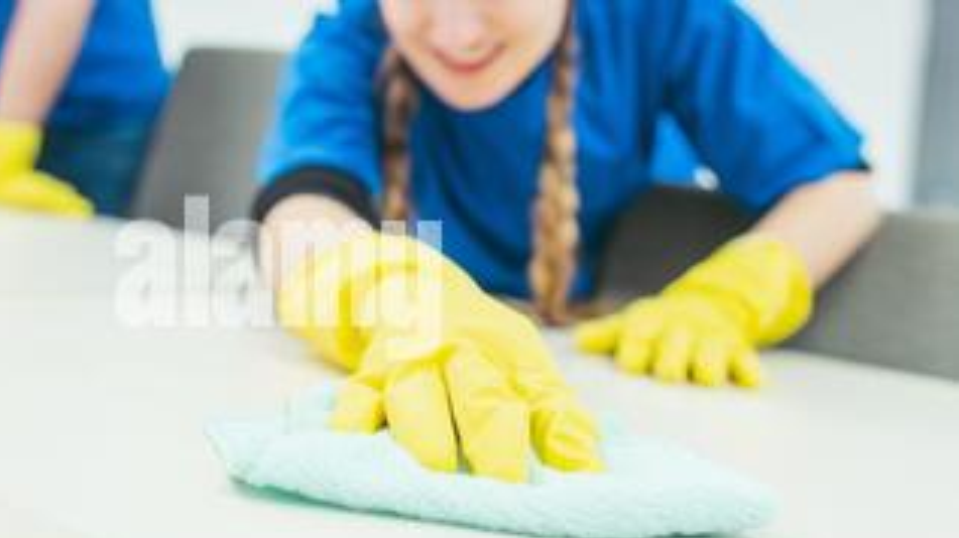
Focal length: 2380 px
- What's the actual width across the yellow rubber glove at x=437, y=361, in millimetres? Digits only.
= 100
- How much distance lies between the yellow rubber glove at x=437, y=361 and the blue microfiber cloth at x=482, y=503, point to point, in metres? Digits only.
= 0.172
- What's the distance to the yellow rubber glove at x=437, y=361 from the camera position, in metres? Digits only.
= 1.328
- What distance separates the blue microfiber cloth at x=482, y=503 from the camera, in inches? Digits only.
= 46.0
